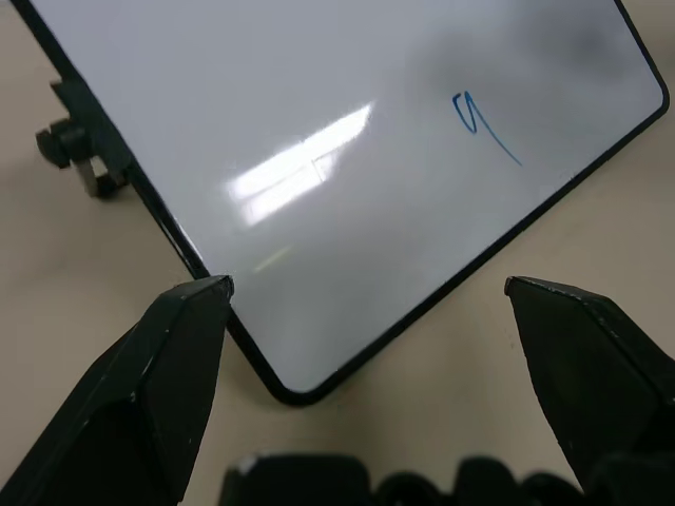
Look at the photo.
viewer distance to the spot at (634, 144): 24.1 cm
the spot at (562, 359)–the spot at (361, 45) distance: 14.6 cm
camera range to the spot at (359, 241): 16.0 cm
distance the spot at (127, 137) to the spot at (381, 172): 9.3 cm
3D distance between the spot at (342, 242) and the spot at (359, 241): 0.7 cm
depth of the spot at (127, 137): 13.6 cm
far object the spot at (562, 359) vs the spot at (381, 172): the spot at (381, 172)
